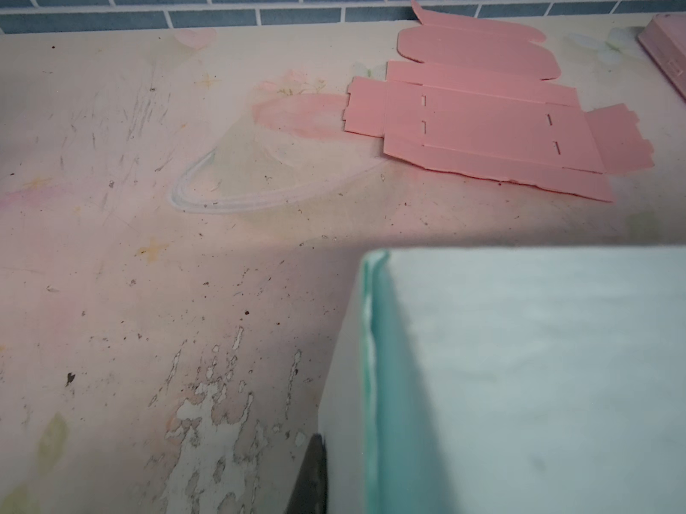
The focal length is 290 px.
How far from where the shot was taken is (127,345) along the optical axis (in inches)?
7.67

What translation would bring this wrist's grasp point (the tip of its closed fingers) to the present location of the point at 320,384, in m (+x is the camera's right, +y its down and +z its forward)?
(-0.011, 0.024, 0.103)

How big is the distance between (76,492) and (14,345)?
109mm

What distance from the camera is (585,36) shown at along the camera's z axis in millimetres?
468

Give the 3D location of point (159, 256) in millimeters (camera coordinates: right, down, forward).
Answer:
(-151, 0, 231)

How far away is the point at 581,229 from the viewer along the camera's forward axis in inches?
11.11

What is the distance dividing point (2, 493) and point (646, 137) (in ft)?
2.088

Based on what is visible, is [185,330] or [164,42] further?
[164,42]

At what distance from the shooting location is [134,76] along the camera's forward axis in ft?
1.133

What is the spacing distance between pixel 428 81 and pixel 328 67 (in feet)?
0.410

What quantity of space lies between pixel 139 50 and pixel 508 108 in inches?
17.96

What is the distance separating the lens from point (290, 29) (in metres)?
0.421

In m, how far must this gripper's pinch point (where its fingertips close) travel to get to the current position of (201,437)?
0.127

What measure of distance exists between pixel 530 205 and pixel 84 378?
390 millimetres

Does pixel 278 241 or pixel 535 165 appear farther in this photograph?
pixel 535 165

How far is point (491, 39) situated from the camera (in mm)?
440

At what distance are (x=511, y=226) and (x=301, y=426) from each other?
0.794 ft

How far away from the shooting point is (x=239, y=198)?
26.7 centimetres

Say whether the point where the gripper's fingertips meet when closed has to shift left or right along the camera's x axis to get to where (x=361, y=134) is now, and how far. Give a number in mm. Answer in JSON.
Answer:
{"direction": "right", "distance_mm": 23}

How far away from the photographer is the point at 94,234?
23.7cm

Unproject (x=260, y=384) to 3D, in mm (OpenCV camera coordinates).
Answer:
(-57, 82, 189)

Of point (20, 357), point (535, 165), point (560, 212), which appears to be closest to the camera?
point (20, 357)

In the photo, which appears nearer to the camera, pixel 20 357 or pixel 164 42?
pixel 20 357

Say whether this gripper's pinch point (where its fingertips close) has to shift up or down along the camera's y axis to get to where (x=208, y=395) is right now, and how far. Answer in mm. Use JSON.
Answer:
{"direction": "down", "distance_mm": 28}

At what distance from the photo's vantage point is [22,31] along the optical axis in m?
0.398

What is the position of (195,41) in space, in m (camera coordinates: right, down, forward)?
(-0.193, -0.260, 0.389)

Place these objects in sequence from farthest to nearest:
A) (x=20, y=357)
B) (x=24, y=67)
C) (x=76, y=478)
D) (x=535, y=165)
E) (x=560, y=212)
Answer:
(x=24, y=67)
(x=535, y=165)
(x=560, y=212)
(x=20, y=357)
(x=76, y=478)
